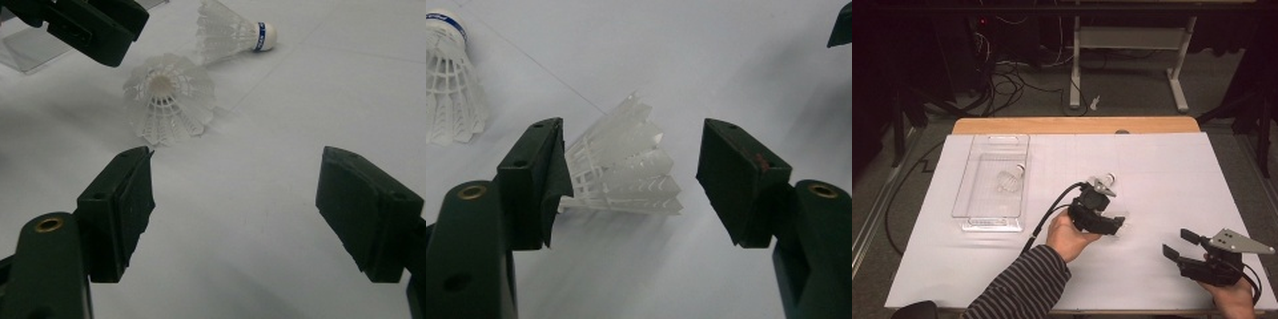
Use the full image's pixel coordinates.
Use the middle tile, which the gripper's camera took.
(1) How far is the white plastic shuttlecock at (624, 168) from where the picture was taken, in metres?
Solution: ~0.121 m
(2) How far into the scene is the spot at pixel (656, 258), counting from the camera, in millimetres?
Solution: ~156 mm
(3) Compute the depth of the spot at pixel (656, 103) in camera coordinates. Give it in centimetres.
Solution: ~19.5 cm
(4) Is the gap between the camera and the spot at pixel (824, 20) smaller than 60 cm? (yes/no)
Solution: yes
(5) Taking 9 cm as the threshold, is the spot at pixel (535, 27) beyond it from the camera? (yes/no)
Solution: yes
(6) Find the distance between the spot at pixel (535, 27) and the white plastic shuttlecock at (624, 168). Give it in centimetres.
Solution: ~14.0 cm
